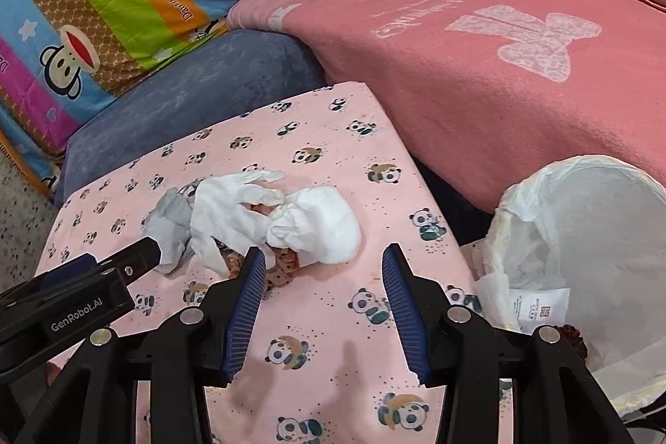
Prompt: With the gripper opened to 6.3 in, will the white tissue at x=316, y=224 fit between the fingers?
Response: Yes

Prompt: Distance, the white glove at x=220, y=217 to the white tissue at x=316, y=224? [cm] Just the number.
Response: 9.4

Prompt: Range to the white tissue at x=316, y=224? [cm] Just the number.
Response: 25.3

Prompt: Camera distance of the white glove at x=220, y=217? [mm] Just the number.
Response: 282

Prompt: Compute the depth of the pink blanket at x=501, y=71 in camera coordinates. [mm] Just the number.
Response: 330

